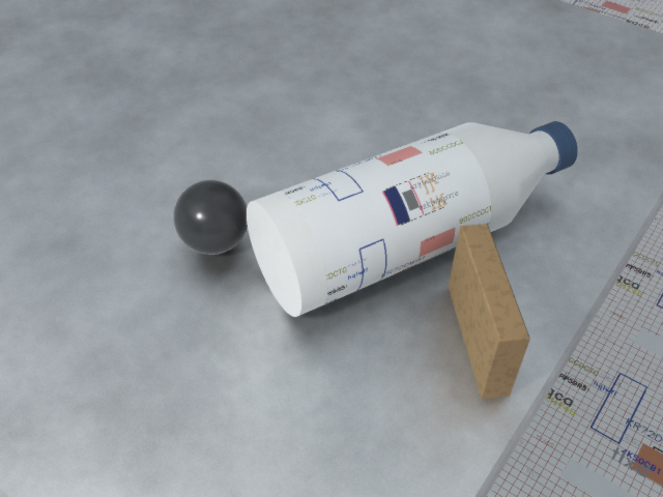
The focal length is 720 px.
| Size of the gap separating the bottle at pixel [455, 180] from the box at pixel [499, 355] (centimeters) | 0.8 |
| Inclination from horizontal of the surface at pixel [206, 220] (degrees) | 50 |
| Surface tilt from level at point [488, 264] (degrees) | 0 |
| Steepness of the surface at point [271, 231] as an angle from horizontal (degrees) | 89 |
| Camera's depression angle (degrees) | 47 |
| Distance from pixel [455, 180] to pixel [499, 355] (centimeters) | 10.0 |
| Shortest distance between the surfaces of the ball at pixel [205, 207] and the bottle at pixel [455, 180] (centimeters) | 0.6 |
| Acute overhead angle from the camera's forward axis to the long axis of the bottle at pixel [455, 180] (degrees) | 60 |
